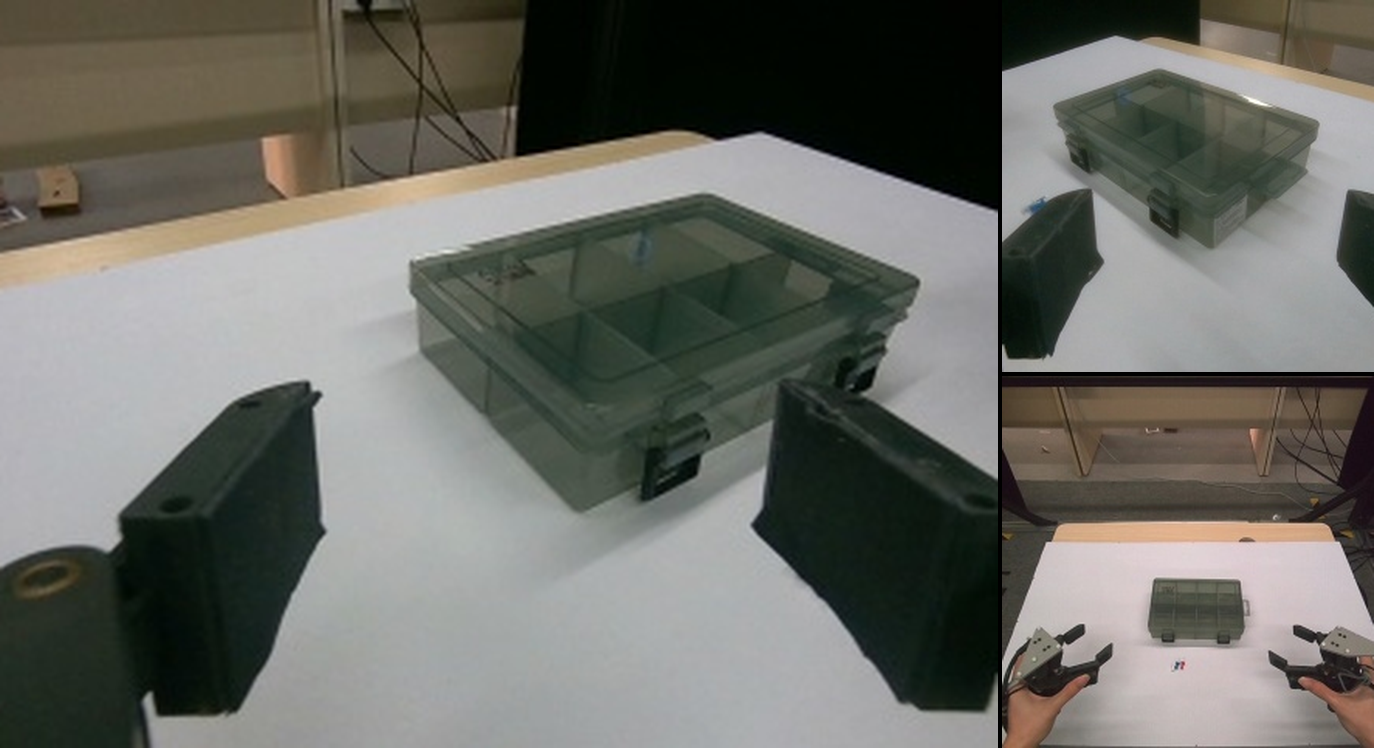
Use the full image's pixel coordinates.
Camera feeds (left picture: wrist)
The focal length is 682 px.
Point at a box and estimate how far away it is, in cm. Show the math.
Position in the image: (658, 320)
Endpoints: (463, 393), (917, 289)
Size in the image = √((917 - 463)² + (393 - 289)²) = 466 px
True size ≈ 20.8 cm
Distance from the camera = focal length · true size / size in the image = 682 · 20.8 / 466 = 30.4 cm
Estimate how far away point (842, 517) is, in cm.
8.5
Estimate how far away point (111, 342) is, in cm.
32.5
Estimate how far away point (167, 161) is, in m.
2.416
